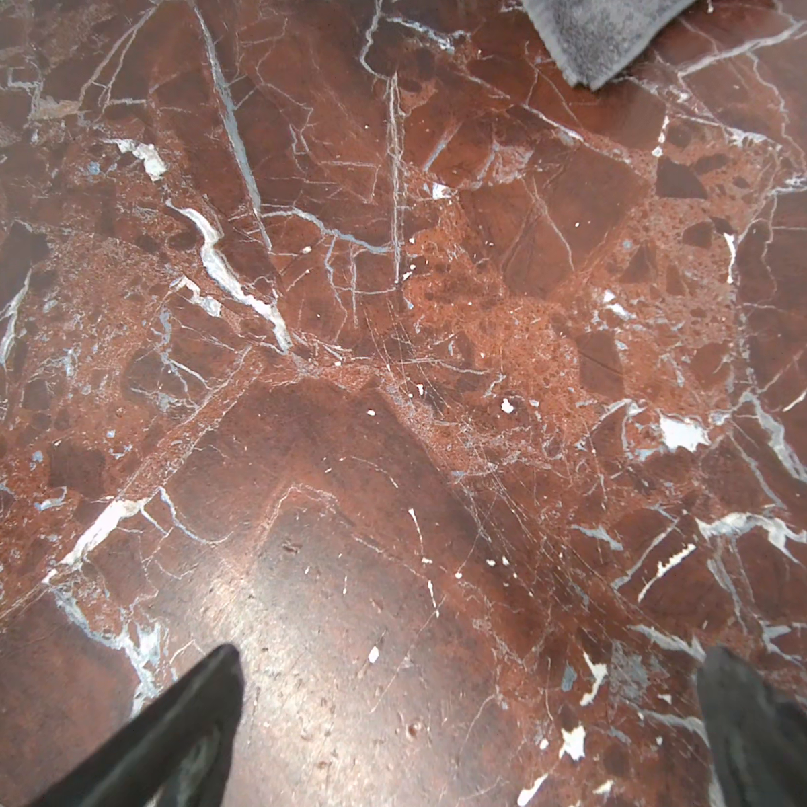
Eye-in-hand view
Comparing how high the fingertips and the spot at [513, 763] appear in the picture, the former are higher.
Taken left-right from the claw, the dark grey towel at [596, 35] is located 0.083 meters to the right.
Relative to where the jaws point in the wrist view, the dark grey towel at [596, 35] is 0.152 meters up.
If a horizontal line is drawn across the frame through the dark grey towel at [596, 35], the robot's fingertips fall below it.
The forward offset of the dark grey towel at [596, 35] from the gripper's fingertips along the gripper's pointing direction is 0.278 meters.
